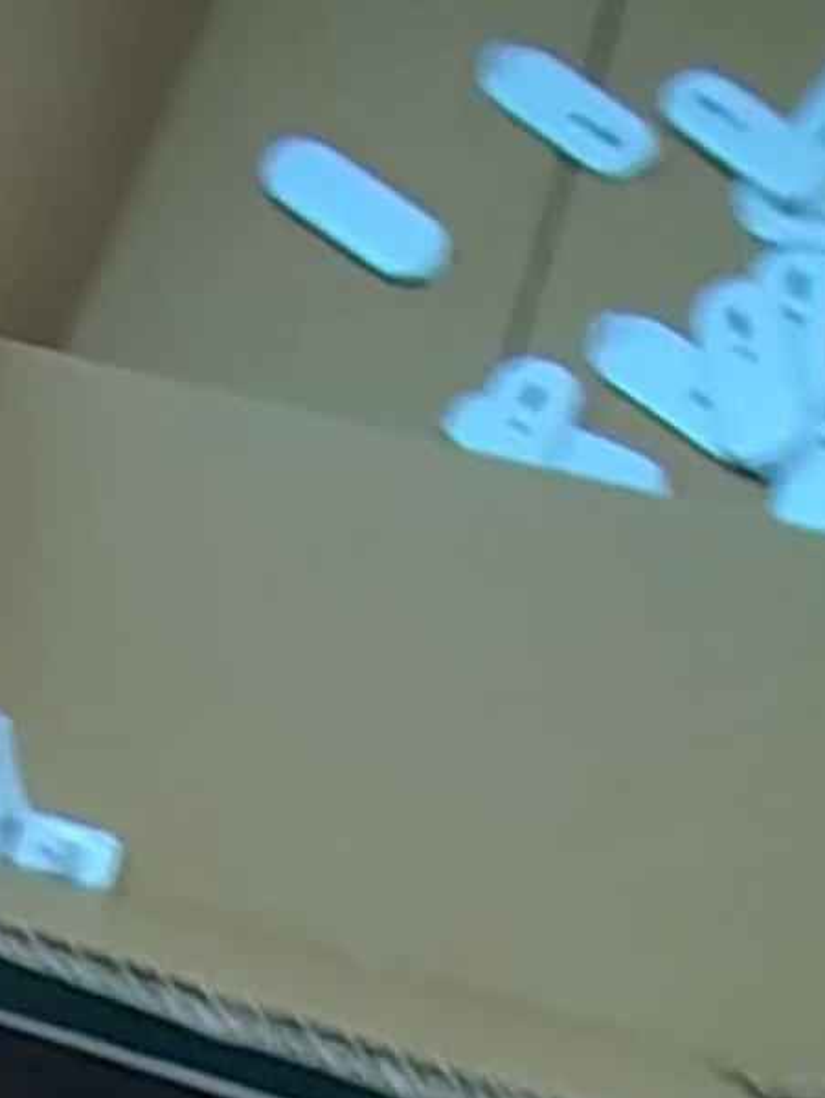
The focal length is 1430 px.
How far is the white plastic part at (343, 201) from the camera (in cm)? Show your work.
Endpoints: (264, 150), (441, 272)
Actual span ≈ 5.1 cm
Span in the image = sqrt((441 - 264)^2 + (272 - 150)^2) = 215 px
Distance = focal length * actual span / span in the image = 1430 * 5.1 / 215 = 33.9 cm
